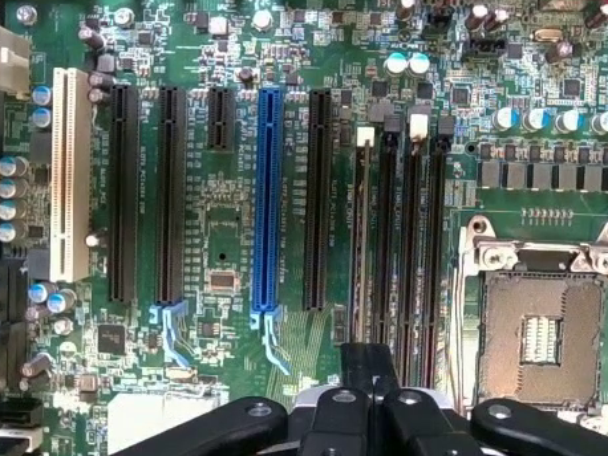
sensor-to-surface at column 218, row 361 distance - 22.7 cm.
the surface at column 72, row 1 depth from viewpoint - 22.0 cm.
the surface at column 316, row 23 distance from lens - 21.5 cm.
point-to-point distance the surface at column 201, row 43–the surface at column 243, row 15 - 2.1 cm.
